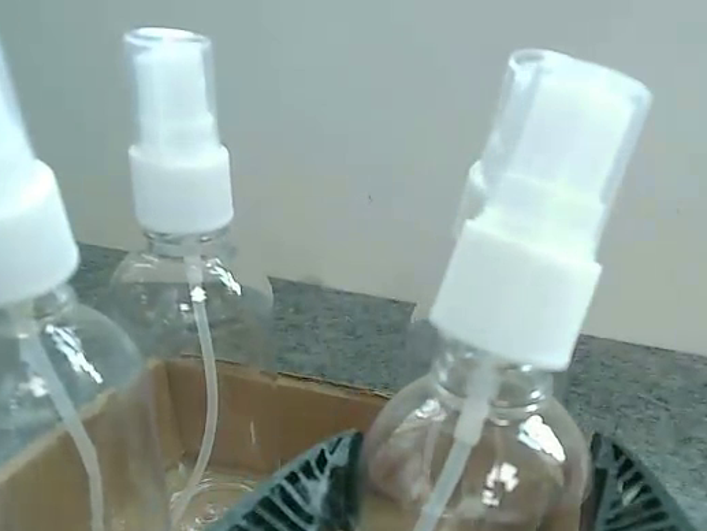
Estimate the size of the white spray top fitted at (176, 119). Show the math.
Real span ≈ 4.4 cm
Opposite edges: (169, 28), (185, 234)
Apparent span = √((185 − 169)² + (234 − 28)²) = 207 px
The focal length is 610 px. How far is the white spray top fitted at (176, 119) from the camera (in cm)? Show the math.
Depth = focal length × real span / apparent span = 610 × 4.4 / 207 = 13.0 cm
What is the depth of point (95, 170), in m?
0.389
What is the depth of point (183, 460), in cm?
22.4
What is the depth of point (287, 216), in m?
0.368
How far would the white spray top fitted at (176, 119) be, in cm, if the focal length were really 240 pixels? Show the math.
Depth = focal length × real span / apparent span = 240 × 4.4 / 207 = 5.1 cm
